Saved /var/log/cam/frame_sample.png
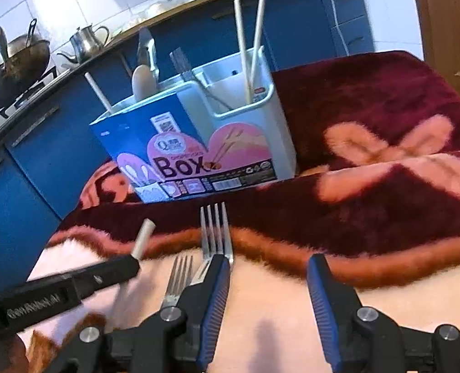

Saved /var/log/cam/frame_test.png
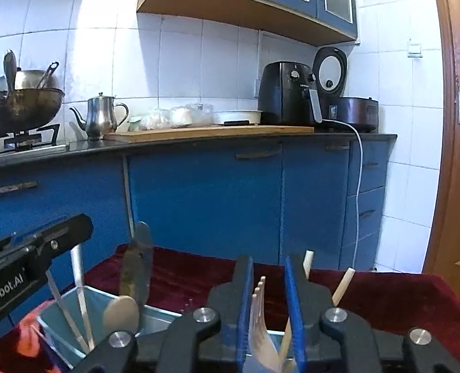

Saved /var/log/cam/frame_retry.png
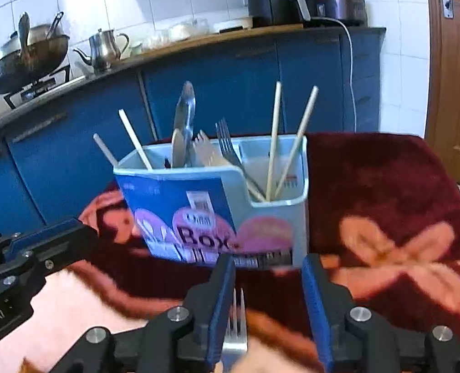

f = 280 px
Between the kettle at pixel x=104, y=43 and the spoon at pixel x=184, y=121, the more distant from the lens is the kettle.
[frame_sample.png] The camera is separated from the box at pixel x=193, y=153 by 0.245m.
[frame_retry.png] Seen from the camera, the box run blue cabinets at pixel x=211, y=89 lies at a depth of 0.776m.
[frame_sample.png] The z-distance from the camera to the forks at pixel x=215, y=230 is 0.218m.
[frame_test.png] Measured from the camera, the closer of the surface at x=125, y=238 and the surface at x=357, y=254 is the surface at x=125, y=238.
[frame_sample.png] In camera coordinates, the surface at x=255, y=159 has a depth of 0.247m.
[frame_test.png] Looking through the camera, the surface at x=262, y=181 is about 0.816m away.
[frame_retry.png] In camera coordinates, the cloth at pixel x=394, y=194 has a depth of 0.315m.
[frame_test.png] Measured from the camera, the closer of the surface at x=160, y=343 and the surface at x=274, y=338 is the surface at x=160, y=343.
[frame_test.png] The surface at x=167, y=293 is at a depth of 0.366m.
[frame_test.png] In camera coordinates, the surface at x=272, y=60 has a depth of 1.350m.
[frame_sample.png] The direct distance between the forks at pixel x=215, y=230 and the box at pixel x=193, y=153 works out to 0.072m.
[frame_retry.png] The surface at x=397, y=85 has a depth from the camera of 1.230m.
